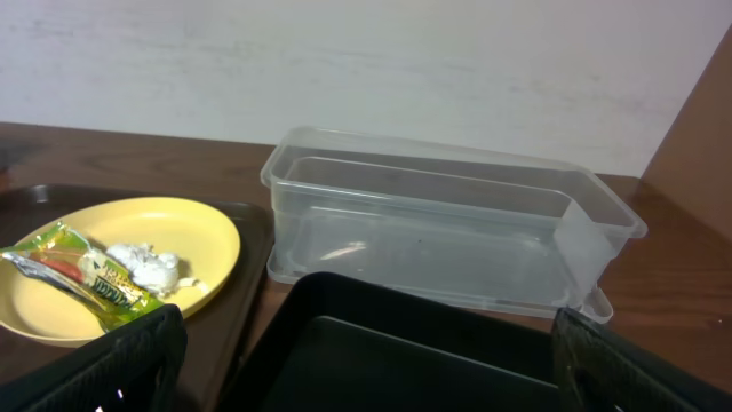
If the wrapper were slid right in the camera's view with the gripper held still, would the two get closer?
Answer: yes
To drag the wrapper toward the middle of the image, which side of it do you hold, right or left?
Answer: right
